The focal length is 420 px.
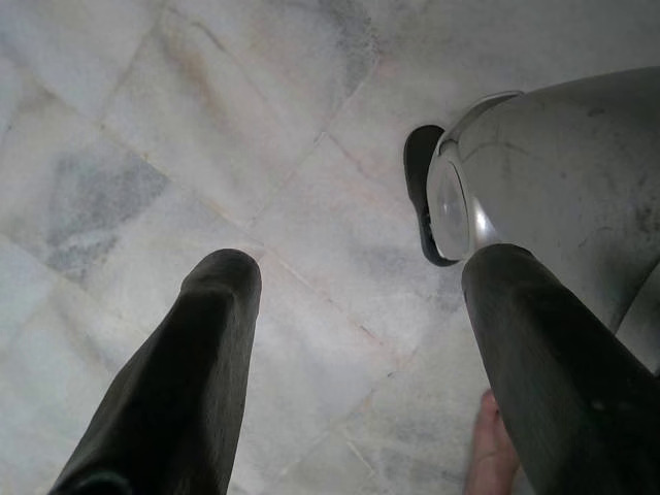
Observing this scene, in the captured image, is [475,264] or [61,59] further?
[61,59]

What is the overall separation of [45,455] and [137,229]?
0.468m

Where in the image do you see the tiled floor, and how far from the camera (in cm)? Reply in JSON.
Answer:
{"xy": [155, 125], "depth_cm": 58.6}

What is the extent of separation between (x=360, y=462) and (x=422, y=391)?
0.517 feet

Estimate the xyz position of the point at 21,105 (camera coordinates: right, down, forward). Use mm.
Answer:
(-447, -202, 601)

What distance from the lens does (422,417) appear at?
0.641m

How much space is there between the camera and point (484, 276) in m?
0.092

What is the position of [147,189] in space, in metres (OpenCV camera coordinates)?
(-0.268, -0.083, 0.609)

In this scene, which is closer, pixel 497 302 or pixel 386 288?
pixel 497 302

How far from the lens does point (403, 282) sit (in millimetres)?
602

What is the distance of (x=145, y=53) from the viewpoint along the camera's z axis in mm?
568

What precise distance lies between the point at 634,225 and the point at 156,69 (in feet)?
1.998

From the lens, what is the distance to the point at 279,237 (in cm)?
60.5

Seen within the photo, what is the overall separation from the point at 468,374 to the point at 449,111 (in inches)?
14.75

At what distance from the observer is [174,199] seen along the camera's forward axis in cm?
60.8

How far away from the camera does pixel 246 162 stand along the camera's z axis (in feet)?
1.917

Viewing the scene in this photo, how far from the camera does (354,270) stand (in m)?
0.605

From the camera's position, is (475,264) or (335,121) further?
(335,121)
